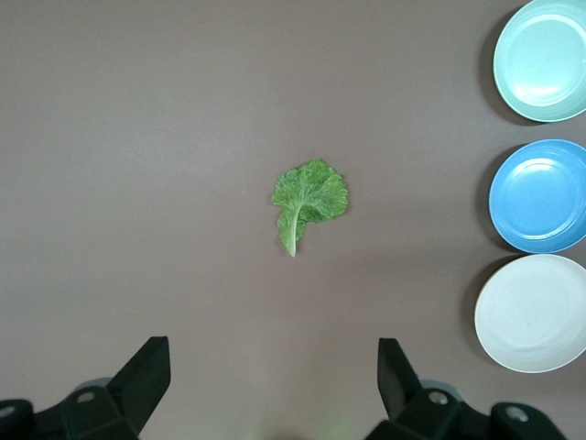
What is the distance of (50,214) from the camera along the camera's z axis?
64.7 cm

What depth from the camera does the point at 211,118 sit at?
24.36 inches

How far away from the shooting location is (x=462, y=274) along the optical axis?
2.141 ft

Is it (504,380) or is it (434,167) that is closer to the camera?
(434,167)

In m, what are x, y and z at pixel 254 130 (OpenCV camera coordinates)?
(-0.073, -0.163, 0.621)

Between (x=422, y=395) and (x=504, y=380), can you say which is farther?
(x=504, y=380)

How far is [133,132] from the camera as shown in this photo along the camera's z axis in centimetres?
62.4

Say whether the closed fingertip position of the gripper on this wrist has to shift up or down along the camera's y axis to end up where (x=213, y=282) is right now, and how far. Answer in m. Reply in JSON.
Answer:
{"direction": "down", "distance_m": 0.047}

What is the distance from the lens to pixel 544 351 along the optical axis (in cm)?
65.7

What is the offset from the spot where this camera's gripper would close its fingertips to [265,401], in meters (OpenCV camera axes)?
(-0.050, 0.288, 0.530)

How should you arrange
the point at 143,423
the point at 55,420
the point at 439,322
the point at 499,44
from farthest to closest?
1. the point at 439,322
2. the point at 499,44
3. the point at 143,423
4. the point at 55,420

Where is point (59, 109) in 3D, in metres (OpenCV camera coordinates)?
(-0.418, -0.202, 0.620)

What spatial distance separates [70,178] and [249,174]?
325 mm

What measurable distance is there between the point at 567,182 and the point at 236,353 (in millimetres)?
671

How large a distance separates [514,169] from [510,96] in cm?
12.2

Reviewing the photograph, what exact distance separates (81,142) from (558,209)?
2.799 feet

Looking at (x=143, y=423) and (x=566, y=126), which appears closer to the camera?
(x=143, y=423)

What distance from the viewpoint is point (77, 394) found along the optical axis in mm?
105

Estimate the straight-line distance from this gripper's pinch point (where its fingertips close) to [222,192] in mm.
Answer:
503

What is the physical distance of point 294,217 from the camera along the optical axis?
627 millimetres

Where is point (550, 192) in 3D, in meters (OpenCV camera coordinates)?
(0.446, -0.056, 0.615)

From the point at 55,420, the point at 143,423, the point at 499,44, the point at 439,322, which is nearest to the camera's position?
the point at 55,420

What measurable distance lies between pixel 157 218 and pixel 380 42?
1.628 ft

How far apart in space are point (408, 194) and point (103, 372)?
2.217 feet

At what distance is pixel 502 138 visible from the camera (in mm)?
617

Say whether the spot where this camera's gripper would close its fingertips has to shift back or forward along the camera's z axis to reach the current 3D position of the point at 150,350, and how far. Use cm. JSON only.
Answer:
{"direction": "back", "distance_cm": 2.9}

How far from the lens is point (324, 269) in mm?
655
